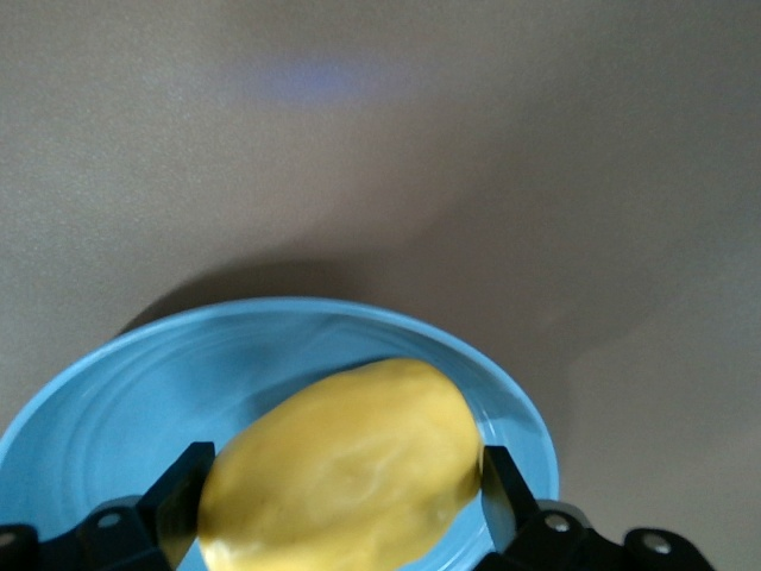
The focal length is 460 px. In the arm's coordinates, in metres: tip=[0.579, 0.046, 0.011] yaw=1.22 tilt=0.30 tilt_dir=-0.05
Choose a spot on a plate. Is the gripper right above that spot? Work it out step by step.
Plate: pixel (178, 381)
Where the gripper would land: (353, 454)
Offset right in the image ≈ -0.057 m
Offset up in the image ≈ 0.031 m
Image right, in the arm's axes = (cos(yaw), sin(yaw)) = (cos(1.22), sin(1.22)) = (0.344, 0.939)
Image up, in the arm's axes = (-sin(yaw), cos(yaw)) = (-0.939, 0.344)
Move = offset right · image right + offset up · image up = -0.057 · (0.344, 0.939) + 0.031 · (-0.939, 0.344) = (-0.049, -0.043) m
Goal = tip + move = (0.579, 0.046) + (-0.049, -0.043) = (0.530, 0.003) m
Distance to move = √((-0.049)² + (-0.043)²) = 0.065 m
Lined up (within 0.02 m)? 0.065 ≥ 0.02, so no
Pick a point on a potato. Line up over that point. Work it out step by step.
Potato: pixel (345, 477)
Where the gripper would land: (353, 454)
Offset right in the image ≈ -0.003 m
Offset up in the image ≈ 0.021 m (measured in the arm's xy plane; from this camera angle, the point appears below the landing spot)
Image right, in the arm's axes = (cos(yaw), sin(yaw)) = (cos(1.22), sin(1.22)) = (0.344, 0.939)
Image up, in the arm's axes = (-sin(yaw), cos(yaw)) = (-0.939, 0.344)
Move = offset right · image right + offset up · image up = -0.003 · (0.344, 0.939) + 0.021 · (-0.939, 0.344) = (-0.021, 0.004) m
Goal = tip + move = (0.579, 0.046) + (-0.021, 0.004) = (0.558, 0.050) m
Distance to move = √((-0.021)² + 0.004²) = 0.021 m
Lined up to begin with (within 0.02 m)? 0.021 ≥ 0.02, so no
